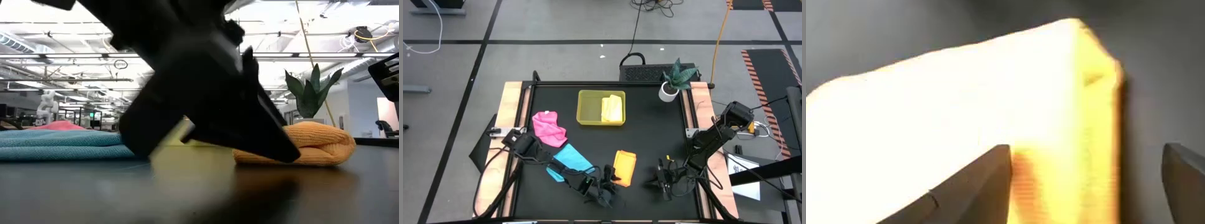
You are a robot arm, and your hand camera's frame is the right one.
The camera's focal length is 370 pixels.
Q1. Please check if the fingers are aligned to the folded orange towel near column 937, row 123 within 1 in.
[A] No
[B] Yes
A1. A

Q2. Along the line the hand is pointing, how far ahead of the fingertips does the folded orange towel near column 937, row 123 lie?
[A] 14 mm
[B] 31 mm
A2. B

